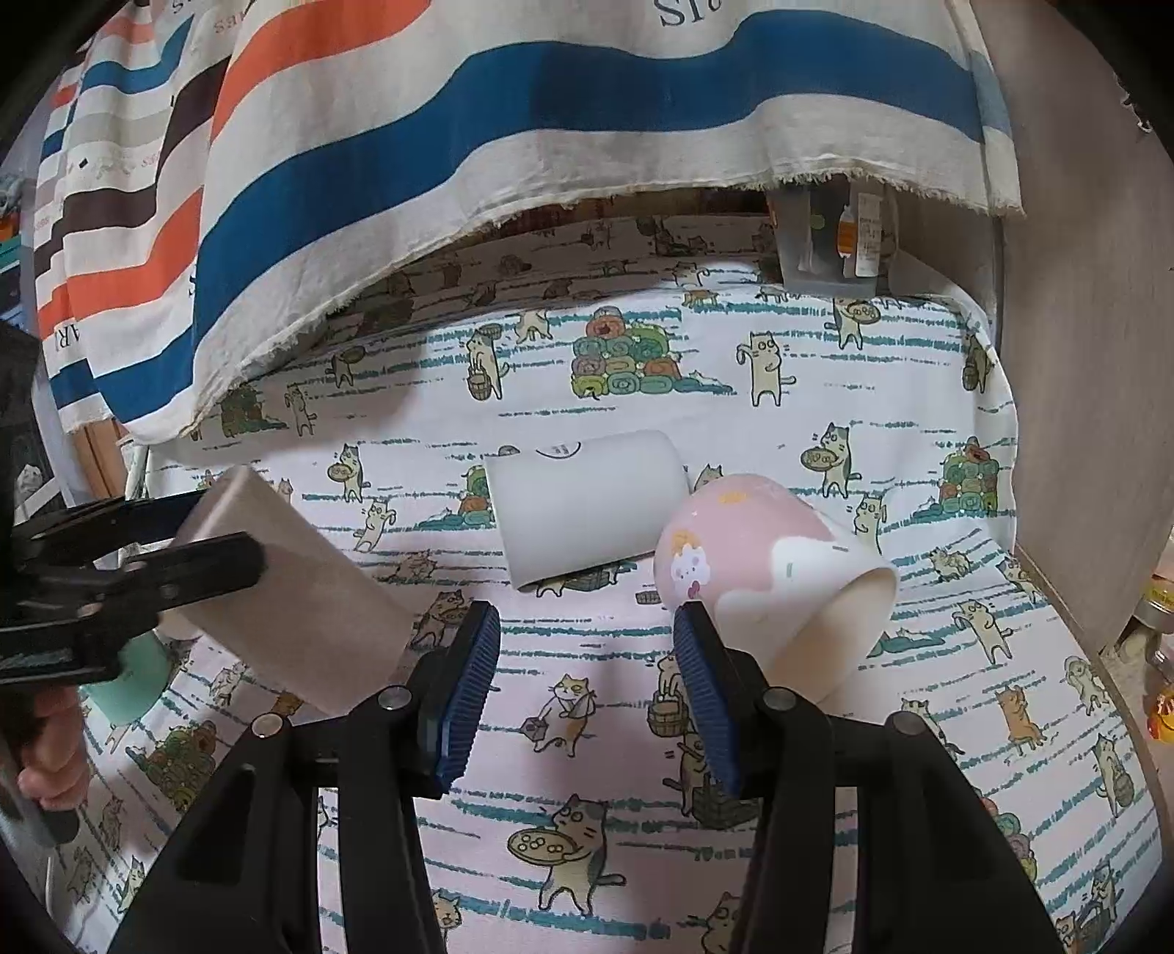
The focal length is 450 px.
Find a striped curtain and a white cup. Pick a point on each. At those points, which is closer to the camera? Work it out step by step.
Striped curtain: pixel (514, 147), depth ≈ 18.1 cm
White cup: pixel (588, 507), depth ≈ 23.8 cm
Compare the depths: 18.1 < 23.8
Closer to the camera: striped curtain
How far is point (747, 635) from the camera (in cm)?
14.4
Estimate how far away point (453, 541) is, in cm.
32.5
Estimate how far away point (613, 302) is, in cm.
28.1
